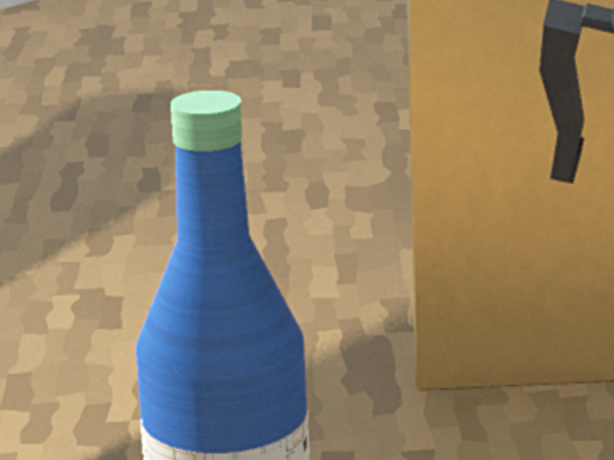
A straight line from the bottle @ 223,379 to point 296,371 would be 3.9 cm long.
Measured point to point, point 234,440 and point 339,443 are 204.2 cm apart.
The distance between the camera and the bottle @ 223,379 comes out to 89.9 cm.
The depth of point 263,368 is 90.4 cm.
